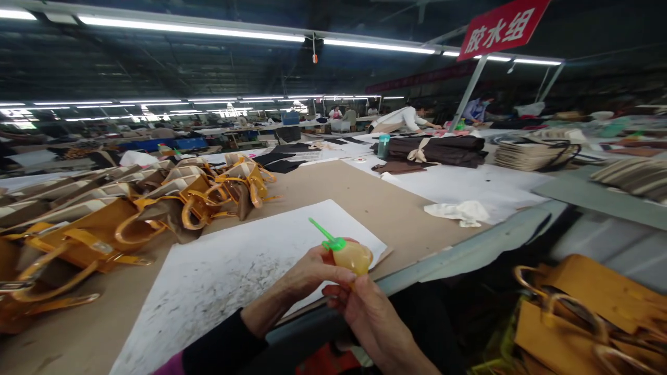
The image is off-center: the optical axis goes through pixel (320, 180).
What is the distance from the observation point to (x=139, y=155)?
4.006ft

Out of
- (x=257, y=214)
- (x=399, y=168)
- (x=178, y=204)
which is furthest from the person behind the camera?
(x=399, y=168)

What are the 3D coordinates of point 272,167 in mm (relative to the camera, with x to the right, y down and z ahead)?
(-325, -120, 1093)

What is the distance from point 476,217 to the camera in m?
0.508

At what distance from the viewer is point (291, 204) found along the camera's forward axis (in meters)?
0.636

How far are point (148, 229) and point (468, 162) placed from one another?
4.967 ft

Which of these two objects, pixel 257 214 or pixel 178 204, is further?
pixel 257 214

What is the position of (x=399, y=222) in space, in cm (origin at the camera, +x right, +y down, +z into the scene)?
(24.8, 17.1, 50.5)

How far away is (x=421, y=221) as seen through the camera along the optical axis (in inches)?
19.74

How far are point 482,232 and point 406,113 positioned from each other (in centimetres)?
216.4

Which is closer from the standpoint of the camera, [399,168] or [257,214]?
[257,214]

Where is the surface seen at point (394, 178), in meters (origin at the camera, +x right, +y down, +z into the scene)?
(0.384, -0.018, 0.833)

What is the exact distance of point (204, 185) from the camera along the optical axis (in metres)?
0.579

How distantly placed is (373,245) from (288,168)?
79.7 centimetres

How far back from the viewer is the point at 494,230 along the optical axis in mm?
459

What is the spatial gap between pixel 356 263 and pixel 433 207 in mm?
455

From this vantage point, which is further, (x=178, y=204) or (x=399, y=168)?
(x=399, y=168)

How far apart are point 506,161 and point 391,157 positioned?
0.608m

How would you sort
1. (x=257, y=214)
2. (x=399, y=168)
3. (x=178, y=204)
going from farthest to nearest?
(x=399, y=168) → (x=257, y=214) → (x=178, y=204)

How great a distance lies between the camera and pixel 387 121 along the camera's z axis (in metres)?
2.159

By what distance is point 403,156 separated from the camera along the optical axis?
1130 mm

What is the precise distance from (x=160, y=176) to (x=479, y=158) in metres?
1.649

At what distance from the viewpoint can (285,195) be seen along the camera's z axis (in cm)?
72.1
